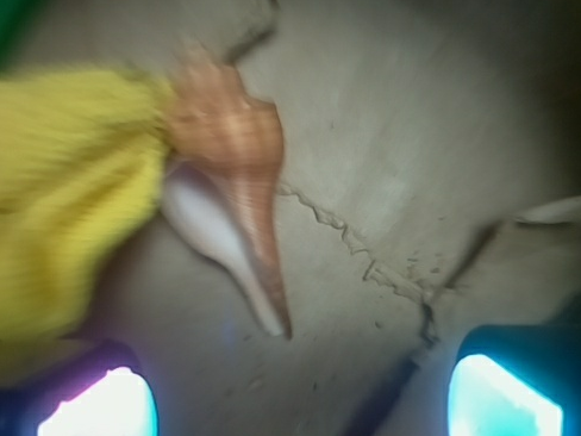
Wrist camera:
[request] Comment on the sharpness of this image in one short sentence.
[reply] The image is blurry, especially towards the edges.
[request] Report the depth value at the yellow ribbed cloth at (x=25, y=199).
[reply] roughly 7.3 cm
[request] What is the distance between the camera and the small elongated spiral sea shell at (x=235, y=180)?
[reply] roughly 9.4 cm
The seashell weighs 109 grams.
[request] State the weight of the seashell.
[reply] 109 grams
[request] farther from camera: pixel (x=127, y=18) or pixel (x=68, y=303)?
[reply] pixel (x=127, y=18)
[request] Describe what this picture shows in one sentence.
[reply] A brown and white spiral seashell lies on a cracked grey surface beside a yellow ribbed cloth, with two brightly glowing gripper tips at the bottom edge.
